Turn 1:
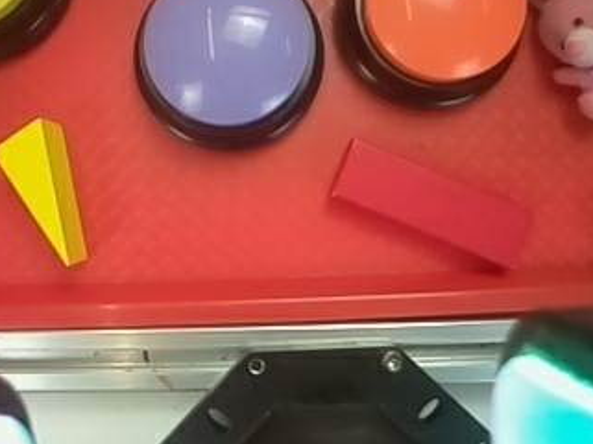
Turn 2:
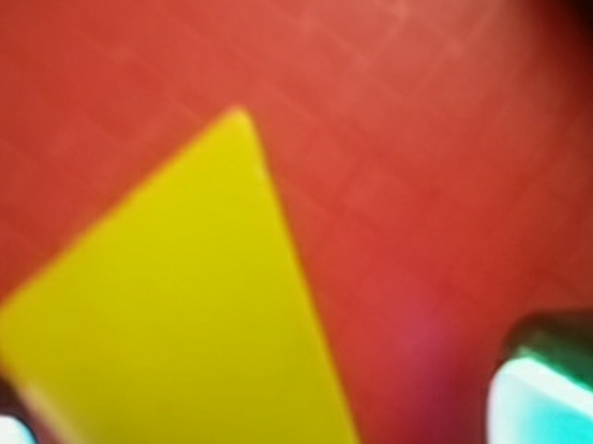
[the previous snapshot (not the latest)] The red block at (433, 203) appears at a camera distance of 263 mm.
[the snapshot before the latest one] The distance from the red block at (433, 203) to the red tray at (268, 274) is 78 mm.
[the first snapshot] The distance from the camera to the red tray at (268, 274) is 270 mm.
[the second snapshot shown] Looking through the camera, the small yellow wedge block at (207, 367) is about 81 mm away.
